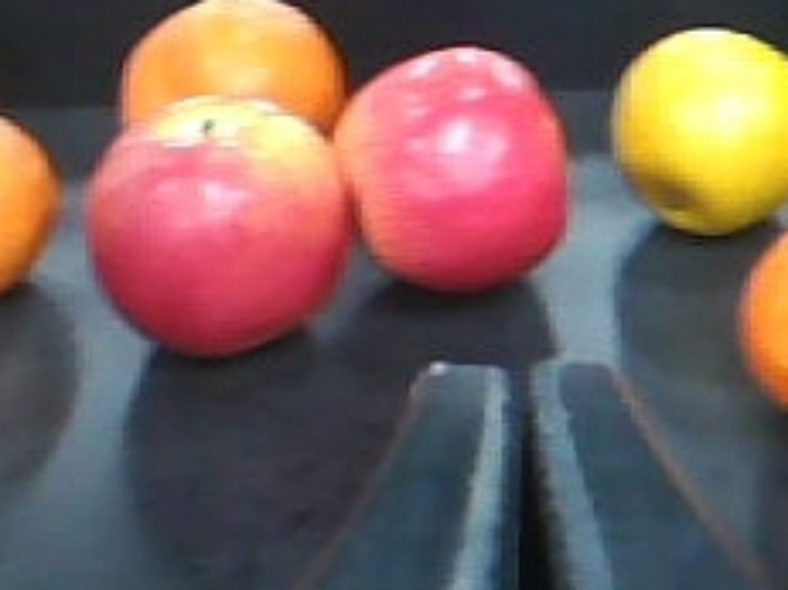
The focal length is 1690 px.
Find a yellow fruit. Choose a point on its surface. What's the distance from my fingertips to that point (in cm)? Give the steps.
Where the fingertips would meet: pixel (512, 502), depth: about 12.0 cm
Yellow fruit: pixel (718, 134), depth: about 66.3 cm
Forward = object depth - fingertip depth = 66.3 - 12.0 = 54.3 cm
Right of the fingertips: about 8.1 cm
Down from the fingertips: about -0.9 cm
Distance = sqrt(forward^2 + right^2 + down^2) = sqrt(54.3^2 + 8.1^2 + (-0.9)^2) = 54.9 cm
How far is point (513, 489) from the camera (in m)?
0.10
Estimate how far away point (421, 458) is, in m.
0.10
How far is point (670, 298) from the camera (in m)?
0.66
